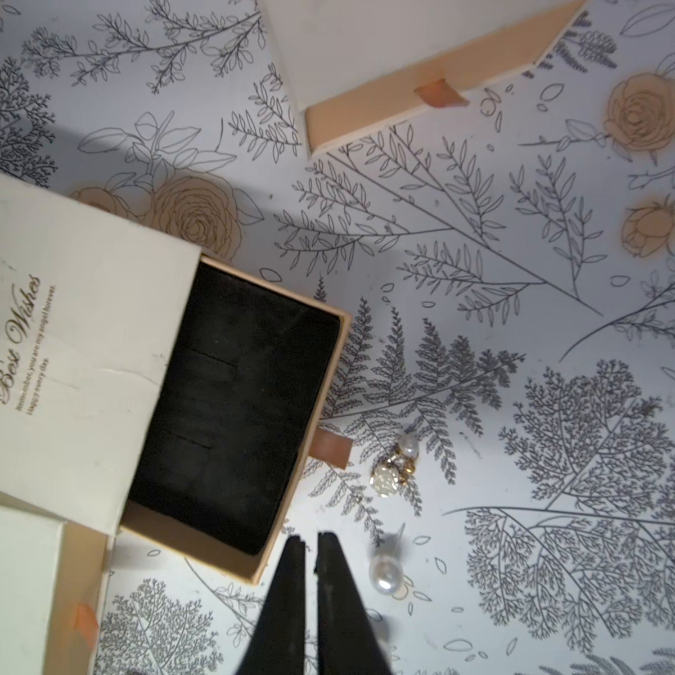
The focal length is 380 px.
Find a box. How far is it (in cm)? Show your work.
Location: (134, 373)
Edge pixels: (45, 510), (148, 229)
Size in pixels = √((148 - 45)² + (510 - 229)²) = 299 px
Actual size ≈ 9.1 cm
Distance = focal length × actual size / size in pixels = 380 × 9.1 / 299 = 11.6 cm
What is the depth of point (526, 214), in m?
0.14
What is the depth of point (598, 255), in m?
0.14
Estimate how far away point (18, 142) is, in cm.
15.4
